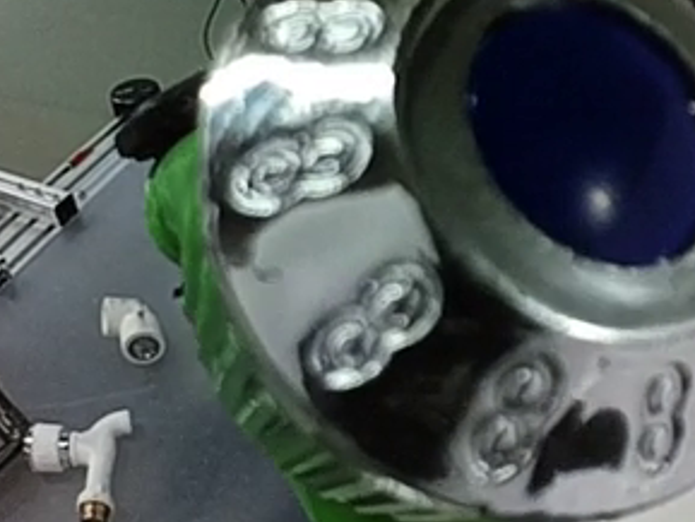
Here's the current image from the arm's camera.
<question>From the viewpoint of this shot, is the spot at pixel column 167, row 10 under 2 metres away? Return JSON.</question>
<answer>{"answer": true}</answer>
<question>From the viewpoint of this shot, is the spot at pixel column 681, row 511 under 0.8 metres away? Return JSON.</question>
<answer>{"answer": true}</answer>
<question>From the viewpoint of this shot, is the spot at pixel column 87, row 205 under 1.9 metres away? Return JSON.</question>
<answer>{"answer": true}</answer>
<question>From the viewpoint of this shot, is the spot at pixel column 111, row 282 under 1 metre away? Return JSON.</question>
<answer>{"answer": true}</answer>
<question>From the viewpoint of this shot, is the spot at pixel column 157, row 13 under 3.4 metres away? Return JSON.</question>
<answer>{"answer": true}</answer>
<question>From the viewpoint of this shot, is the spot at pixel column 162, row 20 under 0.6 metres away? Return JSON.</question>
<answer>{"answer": false}</answer>
